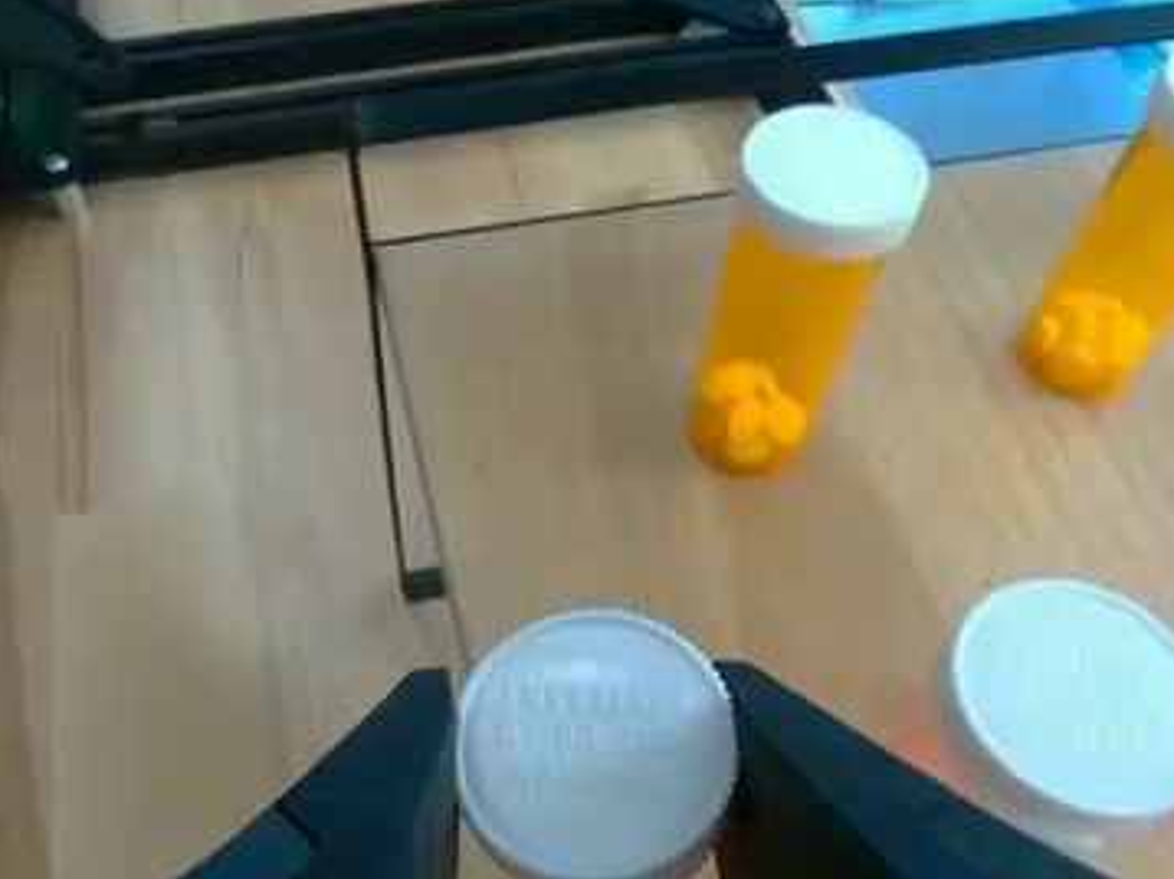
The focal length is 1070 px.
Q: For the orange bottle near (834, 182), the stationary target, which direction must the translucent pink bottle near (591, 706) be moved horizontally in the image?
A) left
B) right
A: B
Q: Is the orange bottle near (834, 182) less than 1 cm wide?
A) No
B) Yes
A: A
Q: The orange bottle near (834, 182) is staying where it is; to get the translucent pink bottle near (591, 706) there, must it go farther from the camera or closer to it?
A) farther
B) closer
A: A
